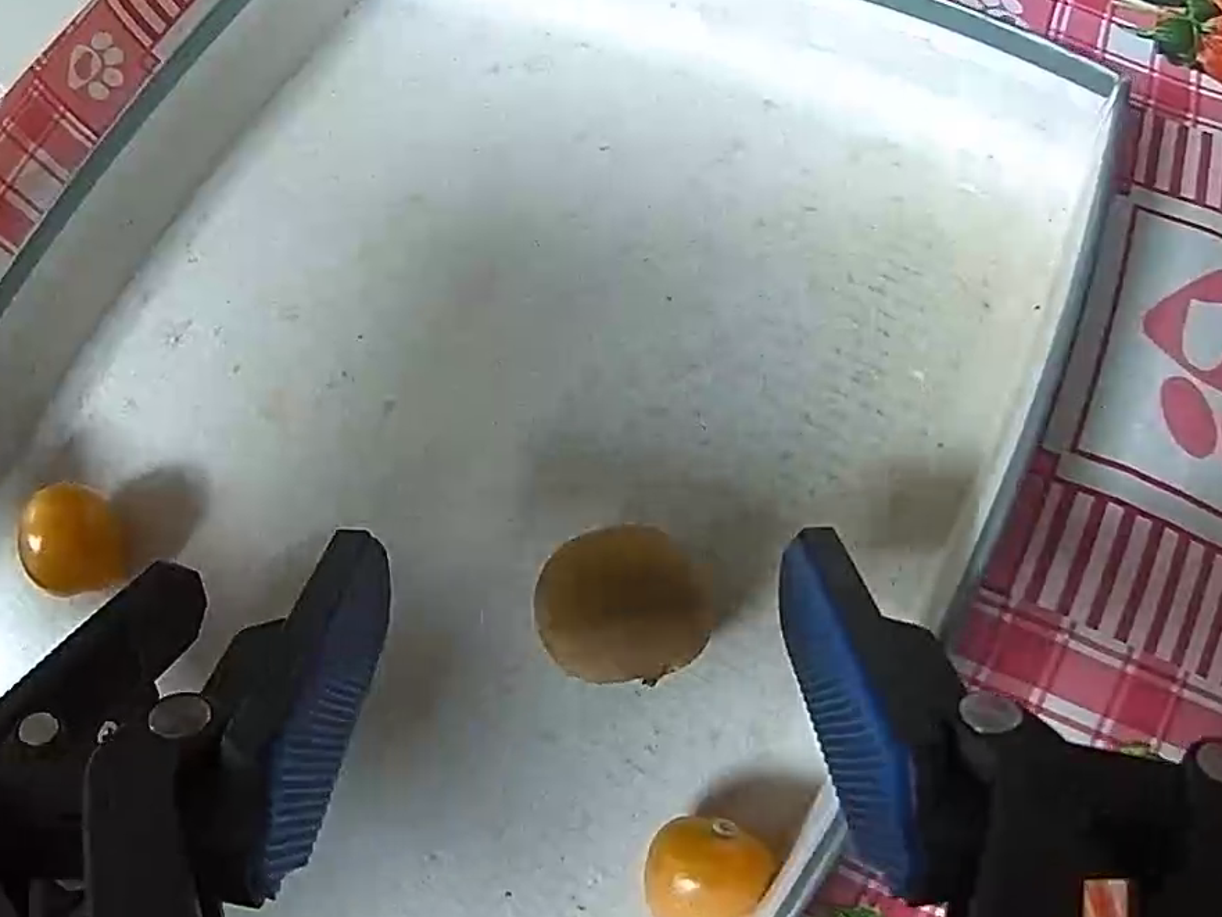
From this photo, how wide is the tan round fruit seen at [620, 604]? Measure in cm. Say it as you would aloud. three centimetres
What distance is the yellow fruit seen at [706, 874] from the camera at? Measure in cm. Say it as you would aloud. eleven centimetres
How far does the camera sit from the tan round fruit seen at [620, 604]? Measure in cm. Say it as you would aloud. thirteen centimetres
